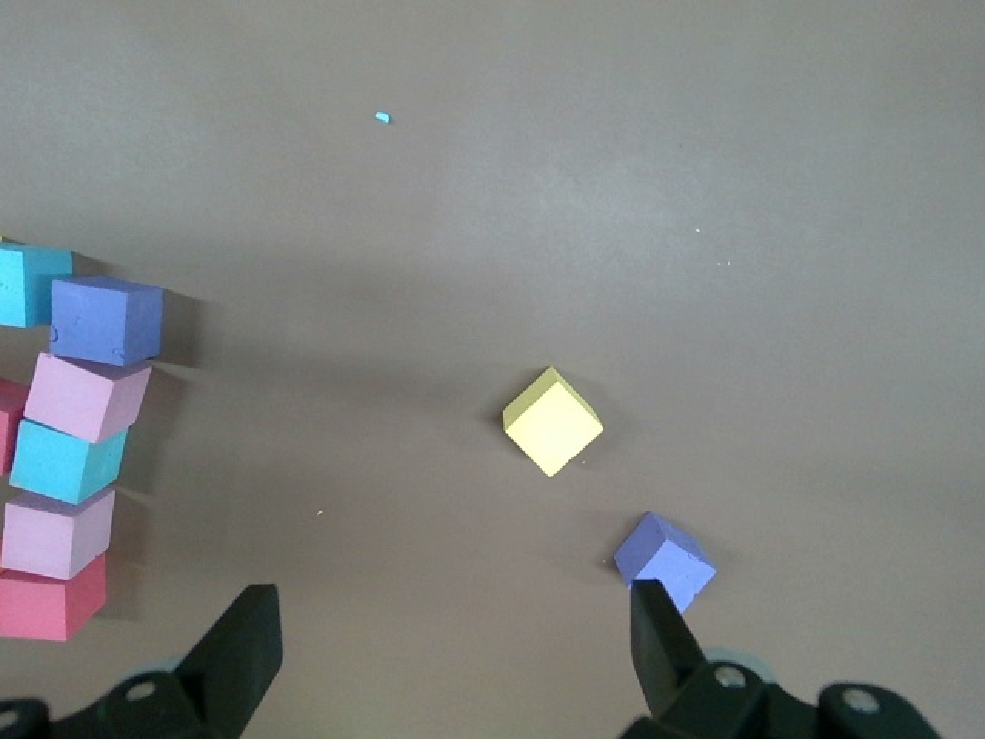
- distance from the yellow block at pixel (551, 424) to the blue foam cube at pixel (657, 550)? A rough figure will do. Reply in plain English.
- It comes to 0.15 m.
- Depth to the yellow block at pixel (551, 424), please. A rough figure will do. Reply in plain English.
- I'd say 0.50 m.
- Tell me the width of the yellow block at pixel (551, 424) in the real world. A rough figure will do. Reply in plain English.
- Just about 0.07 m.
